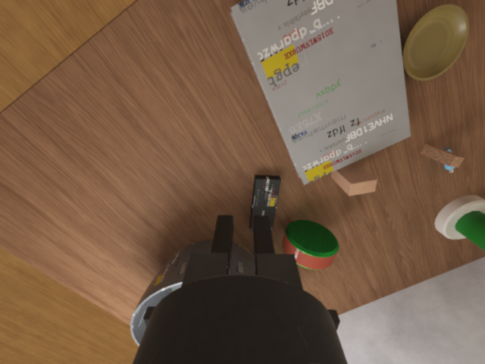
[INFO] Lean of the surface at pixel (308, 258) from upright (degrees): 65°
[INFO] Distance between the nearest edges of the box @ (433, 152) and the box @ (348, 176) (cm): 10.6 cm
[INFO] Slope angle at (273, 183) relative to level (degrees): 1°
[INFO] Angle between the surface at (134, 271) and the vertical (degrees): 90°
